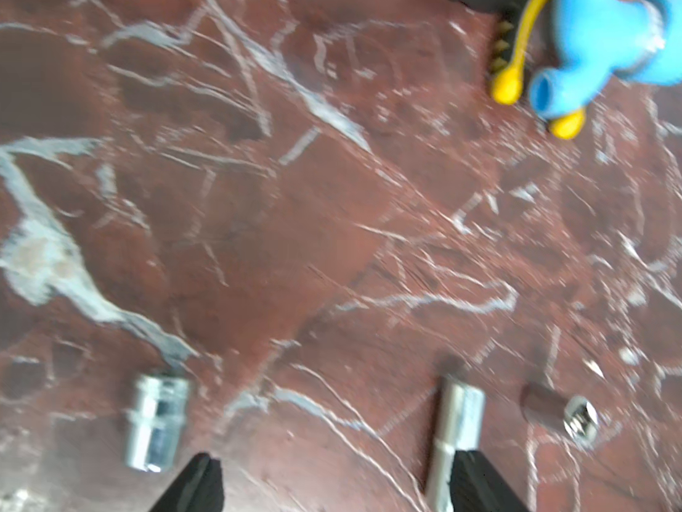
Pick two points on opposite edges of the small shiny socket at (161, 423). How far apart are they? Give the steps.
Physical size ≈ 1.6 cm
Opposite edges: (128, 419), (183, 427)
Apparent size = √((183 - 128)² + (427 - 419)²) = 56 px
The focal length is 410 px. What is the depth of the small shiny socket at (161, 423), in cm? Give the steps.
Depth = focal length × physical size / apparent size = 410 × 1.6 / 56 = 11.7 cm
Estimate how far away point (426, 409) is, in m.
0.18
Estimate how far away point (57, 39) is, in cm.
13.7
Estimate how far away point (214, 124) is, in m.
0.15
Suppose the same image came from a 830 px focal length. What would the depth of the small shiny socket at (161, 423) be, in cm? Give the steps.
Depth = focal length × physical size / apparent size = 830 × 1.6 / 56 = 23.7 cm
